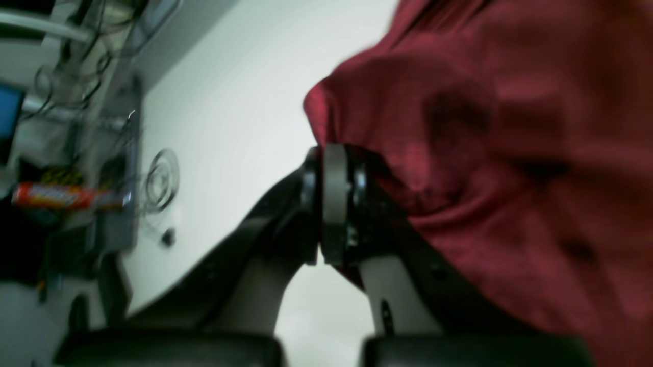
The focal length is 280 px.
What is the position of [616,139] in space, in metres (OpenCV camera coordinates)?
(0.118, -0.019, 0.113)

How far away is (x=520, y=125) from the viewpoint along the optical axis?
133mm

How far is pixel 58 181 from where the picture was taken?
75.1 centimetres

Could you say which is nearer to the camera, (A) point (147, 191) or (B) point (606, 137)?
(B) point (606, 137)

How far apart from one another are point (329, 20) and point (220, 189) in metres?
0.212

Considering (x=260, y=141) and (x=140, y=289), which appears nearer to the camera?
(x=260, y=141)

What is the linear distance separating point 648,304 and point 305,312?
187 mm

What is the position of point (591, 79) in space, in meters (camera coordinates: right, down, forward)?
(0.115, -0.048, 0.121)

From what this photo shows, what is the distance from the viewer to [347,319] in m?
0.186

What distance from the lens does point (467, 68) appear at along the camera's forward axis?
0.153 meters

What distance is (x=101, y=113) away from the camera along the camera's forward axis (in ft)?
2.380

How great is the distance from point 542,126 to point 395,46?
10.1 centimetres

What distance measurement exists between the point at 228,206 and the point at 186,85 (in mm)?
242

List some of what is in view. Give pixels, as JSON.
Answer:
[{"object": "T-shirt", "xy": [484, 153]}]

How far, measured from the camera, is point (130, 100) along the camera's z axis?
57.7cm

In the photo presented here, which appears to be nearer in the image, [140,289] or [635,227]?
[635,227]

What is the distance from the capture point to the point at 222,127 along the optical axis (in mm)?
334

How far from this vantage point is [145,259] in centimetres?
46.1
